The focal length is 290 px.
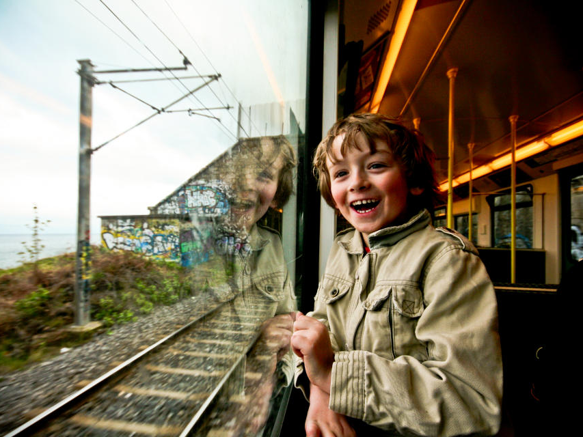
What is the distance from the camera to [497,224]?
6.40 m

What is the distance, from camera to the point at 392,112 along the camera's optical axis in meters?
3.36

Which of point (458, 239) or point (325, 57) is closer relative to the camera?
point (458, 239)

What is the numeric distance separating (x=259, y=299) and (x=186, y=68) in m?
0.74

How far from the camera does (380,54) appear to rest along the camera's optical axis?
2254mm

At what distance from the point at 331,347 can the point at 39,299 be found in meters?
0.51

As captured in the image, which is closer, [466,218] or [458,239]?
[458,239]

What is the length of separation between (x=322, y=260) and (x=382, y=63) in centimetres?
178

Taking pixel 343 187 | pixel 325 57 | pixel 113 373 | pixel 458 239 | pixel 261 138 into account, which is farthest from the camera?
pixel 325 57

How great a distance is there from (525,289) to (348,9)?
202 centimetres

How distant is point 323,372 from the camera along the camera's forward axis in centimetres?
59

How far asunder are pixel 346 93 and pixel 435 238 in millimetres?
1458

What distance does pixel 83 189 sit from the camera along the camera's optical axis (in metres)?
0.32

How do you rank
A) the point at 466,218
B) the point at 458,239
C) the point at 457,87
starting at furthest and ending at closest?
the point at 466,218
the point at 457,87
the point at 458,239

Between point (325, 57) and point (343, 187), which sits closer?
point (343, 187)

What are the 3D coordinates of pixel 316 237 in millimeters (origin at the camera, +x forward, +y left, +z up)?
(1643, -139, -109)

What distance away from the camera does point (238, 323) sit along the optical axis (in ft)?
2.85

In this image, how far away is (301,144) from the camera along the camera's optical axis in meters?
1.51

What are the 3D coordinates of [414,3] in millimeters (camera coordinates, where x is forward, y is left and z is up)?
(1705, -707, 1246)

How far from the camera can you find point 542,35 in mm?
2060

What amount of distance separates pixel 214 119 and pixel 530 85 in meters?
3.32

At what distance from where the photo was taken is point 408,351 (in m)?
0.60

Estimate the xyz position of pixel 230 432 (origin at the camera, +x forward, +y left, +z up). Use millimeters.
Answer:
(776, 164, -574)
